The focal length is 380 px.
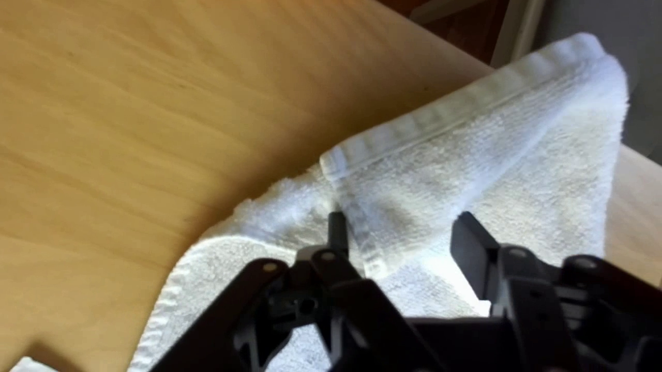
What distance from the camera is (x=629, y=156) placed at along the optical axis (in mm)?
239

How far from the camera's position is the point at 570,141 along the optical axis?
176 millimetres

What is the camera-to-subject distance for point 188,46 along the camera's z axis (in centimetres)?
15.1

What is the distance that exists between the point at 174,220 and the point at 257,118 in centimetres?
5.6

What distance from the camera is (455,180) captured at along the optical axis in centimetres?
16.4

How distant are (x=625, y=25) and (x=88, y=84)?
2.322 ft

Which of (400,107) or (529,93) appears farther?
(400,107)

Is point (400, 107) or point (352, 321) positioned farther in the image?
point (400, 107)

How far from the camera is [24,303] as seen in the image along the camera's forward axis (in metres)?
0.146

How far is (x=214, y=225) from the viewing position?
0.162 meters

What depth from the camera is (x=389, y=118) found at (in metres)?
0.183

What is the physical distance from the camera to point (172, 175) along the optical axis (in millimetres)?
156

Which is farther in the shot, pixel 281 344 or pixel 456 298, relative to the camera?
pixel 456 298

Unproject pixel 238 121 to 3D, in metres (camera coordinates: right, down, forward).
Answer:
(-0.040, -0.028, 0.161)

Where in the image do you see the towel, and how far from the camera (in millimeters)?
(548, 206), 185 millimeters

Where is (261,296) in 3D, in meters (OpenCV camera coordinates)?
(-0.020, 0.030, 0.103)

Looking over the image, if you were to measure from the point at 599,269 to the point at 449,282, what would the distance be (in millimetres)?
81
